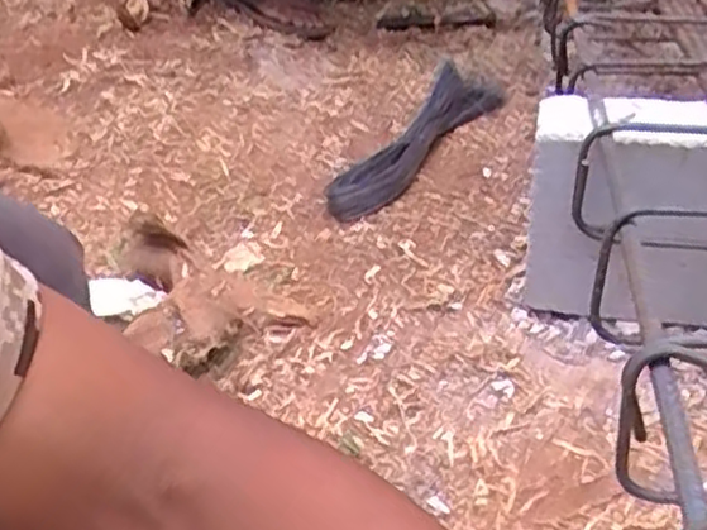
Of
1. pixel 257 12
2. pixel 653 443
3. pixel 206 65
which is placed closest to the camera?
pixel 653 443

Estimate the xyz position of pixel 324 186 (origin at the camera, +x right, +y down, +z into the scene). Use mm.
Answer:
(-38, -103, 1134)

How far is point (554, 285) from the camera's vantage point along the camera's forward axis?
868 mm

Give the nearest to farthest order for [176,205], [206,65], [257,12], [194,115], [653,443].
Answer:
[653,443] < [176,205] < [194,115] < [206,65] < [257,12]

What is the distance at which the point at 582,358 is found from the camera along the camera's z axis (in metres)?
0.831

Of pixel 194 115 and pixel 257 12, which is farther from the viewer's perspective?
pixel 257 12

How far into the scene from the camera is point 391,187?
108.7 centimetres

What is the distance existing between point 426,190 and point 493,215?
10.7 cm

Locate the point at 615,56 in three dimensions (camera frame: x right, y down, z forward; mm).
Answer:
(466, -371, 1517)

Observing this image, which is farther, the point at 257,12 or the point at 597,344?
the point at 257,12

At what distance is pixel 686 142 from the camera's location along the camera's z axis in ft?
2.440

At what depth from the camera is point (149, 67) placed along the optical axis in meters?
1.406

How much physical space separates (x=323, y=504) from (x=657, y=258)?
61.8 cm

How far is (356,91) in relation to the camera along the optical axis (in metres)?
1.386

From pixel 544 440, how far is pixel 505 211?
391 mm

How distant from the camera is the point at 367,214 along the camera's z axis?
1.062m

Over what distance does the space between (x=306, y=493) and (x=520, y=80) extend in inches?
49.79

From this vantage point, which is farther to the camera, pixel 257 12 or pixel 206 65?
pixel 257 12

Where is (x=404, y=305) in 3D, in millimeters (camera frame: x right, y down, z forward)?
(54, 43, 918)

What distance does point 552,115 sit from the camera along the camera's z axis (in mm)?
811

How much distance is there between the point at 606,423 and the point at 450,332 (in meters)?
0.185

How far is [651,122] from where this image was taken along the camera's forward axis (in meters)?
0.782

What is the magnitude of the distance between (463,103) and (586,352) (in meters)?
0.567
